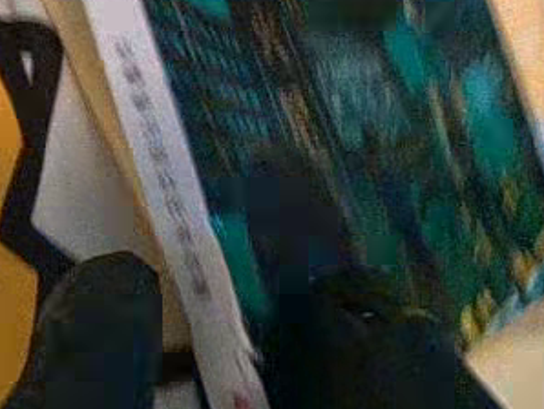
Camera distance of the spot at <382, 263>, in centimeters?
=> 13 centimeters
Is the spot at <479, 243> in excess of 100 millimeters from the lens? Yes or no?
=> yes
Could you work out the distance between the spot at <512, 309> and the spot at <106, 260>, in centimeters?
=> 12 centimeters
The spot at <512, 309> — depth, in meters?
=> 0.18 meters
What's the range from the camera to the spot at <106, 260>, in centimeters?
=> 10 centimeters
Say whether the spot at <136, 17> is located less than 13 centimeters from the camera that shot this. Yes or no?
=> yes
